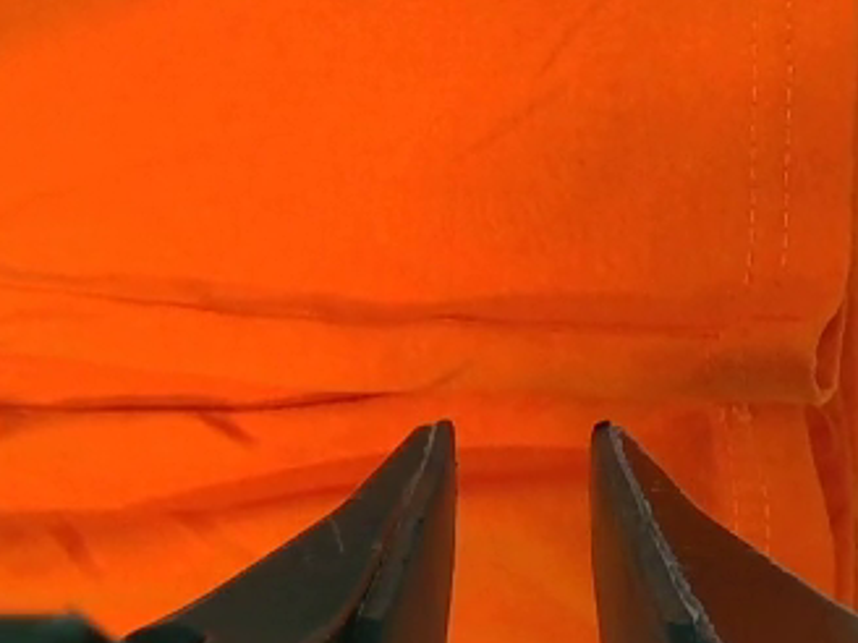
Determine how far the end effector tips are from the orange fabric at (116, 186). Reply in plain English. Distance from the claw tips to the orange fabric is estimated at 13.0cm.
